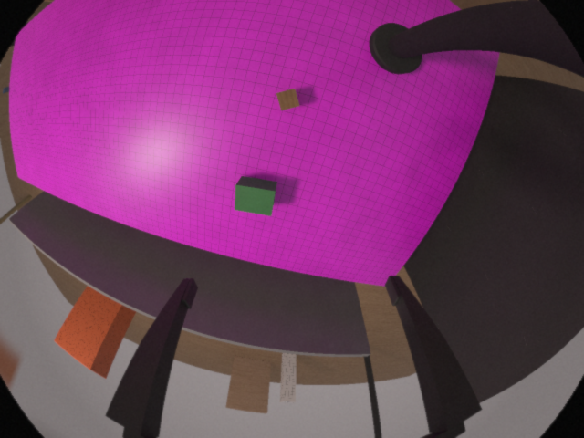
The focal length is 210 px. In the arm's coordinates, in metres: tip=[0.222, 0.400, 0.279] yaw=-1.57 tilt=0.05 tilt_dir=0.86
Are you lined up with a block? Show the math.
Block: at (255, 195)
Spot straight below the gripper: (295, 154)
Error right in the image: about -0.065 m
Error up in the image: about -0.057 m
Image right, in the arm's axes = (cos(yaw), sin(yaw)) = (cos(-1.57), sin(-1.57)) = (0.001, -1.000)
Image up, in the arm's axes = (-sin(yaw), cos(yaw)) = (1.000, 0.001)
Move = error right * image right + error up * image up = -0.065 * (0.001, -1.000) + (-0.057) * (1.000, 0.001) = (-0.057, 0.065) m
Goal = tip + move = (0.222, 0.400) + (-0.057, 0.065) = (0.165, 0.465) m
Distance to move = sqrt((-0.057)^2 + 0.065^2) = 0.086 m
Lined up (within 0.02 m)? 0.086 >= 0.02, so no
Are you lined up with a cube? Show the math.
Cube: at (287, 99)
Spot straight below the gripper: (295, 154)
Error right in the image: about -0.010 m
Error up in the image: about 0.093 m
Image right, in the arm's axes = (cos(yaw), sin(yaw)) = (cos(-1.57), sin(-1.57)) = (0.001, -1.000)
Image up, in the arm's axes = (-sin(yaw), cos(yaw)) = (1.000, 0.001)
Move = error right * image right + error up * image up = -0.010 * (0.001, -1.000) + 0.093 * (1.000, 0.001) = (0.093, 0.010) m
Goal = tip + move = (0.222, 0.400) + (0.093, 0.010) = (0.315, 0.410) m
Distance to move = sqrt(0.093^2 + 0.010^2) = 0.094 m
Lined up (within 0.02 m)? 0.094 >= 0.02, so no
